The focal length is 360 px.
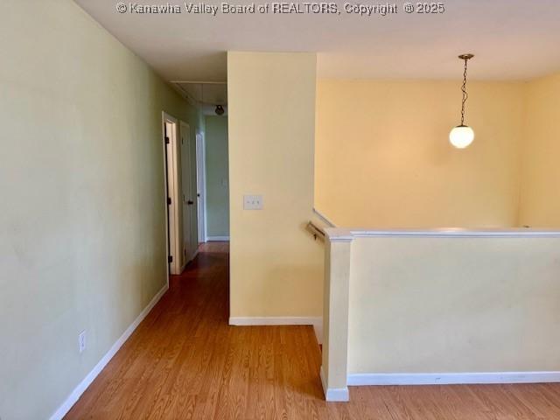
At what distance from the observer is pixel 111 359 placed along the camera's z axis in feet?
8.28

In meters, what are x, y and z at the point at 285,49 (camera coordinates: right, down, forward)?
(0.04, -1.27, 2.83)

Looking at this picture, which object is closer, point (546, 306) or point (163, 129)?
point (546, 306)

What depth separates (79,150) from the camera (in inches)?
83.1

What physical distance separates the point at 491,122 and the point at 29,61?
4272 millimetres

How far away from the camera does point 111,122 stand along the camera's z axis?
2561mm

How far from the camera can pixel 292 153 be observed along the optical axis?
3008 millimetres

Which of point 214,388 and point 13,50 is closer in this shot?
point 13,50

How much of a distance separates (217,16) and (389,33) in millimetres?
1186

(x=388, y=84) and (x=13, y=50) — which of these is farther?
(x=388, y=84)

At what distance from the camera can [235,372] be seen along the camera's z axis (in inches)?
93.9

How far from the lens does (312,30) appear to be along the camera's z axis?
7.91 feet

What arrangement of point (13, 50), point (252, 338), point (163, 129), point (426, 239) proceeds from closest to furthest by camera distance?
1. point (13, 50)
2. point (426, 239)
3. point (252, 338)
4. point (163, 129)

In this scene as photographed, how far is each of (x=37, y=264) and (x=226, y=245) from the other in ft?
15.7

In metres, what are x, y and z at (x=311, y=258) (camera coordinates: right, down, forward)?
(0.27, 0.42, 3.11)

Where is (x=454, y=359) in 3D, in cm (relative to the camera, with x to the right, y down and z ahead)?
(109, 93, 224)

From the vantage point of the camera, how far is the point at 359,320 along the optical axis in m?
2.18

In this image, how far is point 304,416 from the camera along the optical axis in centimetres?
195

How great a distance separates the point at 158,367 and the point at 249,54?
244cm

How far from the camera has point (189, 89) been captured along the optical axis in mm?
4430

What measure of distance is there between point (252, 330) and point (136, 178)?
64.0 inches

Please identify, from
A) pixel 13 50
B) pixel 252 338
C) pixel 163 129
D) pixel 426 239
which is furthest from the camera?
pixel 163 129

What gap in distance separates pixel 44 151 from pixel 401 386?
2.41 meters
